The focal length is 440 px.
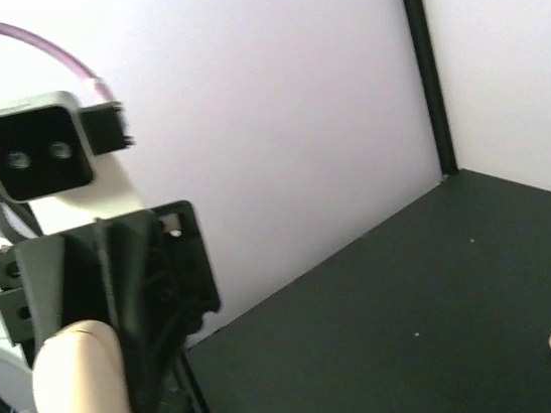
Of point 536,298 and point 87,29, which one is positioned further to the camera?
point 87,29

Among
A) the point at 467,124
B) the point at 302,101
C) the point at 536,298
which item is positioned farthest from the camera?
the point at 467,124

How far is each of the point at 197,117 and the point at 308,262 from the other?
390 millimetres

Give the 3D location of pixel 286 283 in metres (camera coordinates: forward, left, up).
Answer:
(0.936, -0.025, -0.166)

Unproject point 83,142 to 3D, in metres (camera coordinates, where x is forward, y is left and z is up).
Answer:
(0.201, 0.087, 0.029)

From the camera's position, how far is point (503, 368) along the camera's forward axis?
530 mm

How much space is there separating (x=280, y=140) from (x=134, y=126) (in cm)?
26.5

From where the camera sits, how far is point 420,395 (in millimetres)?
543

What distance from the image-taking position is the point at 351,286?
0.77 m

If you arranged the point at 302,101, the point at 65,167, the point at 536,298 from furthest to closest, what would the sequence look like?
the point at 302,101 → the point at 536,298 → the point at 65,167

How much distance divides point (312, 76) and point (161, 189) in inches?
13.77

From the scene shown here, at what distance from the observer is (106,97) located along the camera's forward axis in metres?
0.24

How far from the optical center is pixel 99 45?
66.5cm

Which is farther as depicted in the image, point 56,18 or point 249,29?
point 249,29

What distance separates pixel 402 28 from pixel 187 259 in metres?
0.81

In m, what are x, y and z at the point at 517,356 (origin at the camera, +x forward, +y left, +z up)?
(0.536, -0.308, -0.191)

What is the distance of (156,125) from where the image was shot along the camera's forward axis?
733 mm

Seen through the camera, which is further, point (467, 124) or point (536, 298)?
point (467, 124)

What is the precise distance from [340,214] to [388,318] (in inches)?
12.37

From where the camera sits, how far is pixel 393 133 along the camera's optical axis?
0.94m

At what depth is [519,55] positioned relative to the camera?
0.72 metres

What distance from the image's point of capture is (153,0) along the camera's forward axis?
67.8 centimetres

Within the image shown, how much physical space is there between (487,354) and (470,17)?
57.9 centimetres
